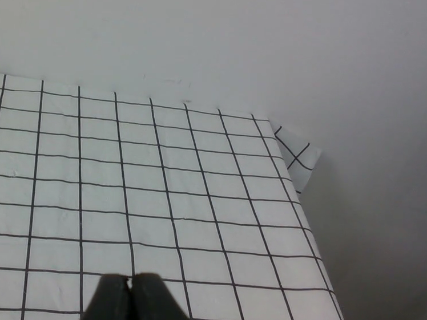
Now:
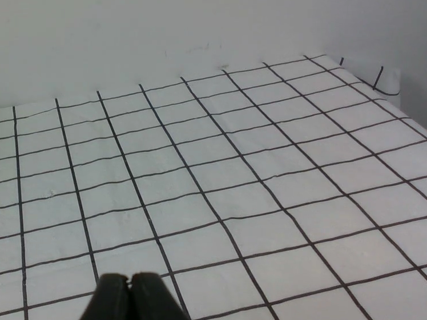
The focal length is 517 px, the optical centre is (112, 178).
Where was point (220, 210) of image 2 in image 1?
[133, 233]
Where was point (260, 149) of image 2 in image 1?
[183, 191]
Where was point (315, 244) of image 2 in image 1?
[186, 282]
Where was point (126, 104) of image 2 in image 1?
[98, 108]
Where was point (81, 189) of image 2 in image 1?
[38, 178]
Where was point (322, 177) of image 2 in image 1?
[215, 231]
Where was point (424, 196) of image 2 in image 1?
[275, 271]
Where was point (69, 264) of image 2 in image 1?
[11, 241]
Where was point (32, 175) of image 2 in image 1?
[3, 151]
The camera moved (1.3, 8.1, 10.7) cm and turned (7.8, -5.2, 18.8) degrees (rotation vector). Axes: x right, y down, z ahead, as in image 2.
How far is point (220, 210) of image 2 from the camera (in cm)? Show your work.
In image 1: (133, 233)
Lens distortion: small
With the camera's turn undone = (133, 233) rotated by (-7.8, 5.2, -18.8) degrees = (209, 287)
Disparity in y = 287 - 210 = 77 px
Pixels from centre = 287 - 178 = 109 px
Depth = (focal length * move down - pixels from centre * move ahead) / disparity = (517 * 8.1 - 109 * 10.7) / 77 = (4187.7 - 1166.3) / 77 = 3021.4 / 77 = 39.2 cm
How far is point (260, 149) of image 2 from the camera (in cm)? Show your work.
In image 1: (183, 191)
Lens distortion: small
With the camera's turn undone = (183, 191) rotated by (-7.8, 5.2, -18.8) degrees = (244, 230)
Disparity in y = 230 - 149 = 81 px
Pixels from centre = 230 - 178 = 52 px
Depth = (focal length * move down - pixels from centre * move ahead) / disparity = (517 * 8.1 - 52 * 10.7) / 81 = (4187.7 - 556.4) / 81 = 3631.3 / 81 = 44.8 cm
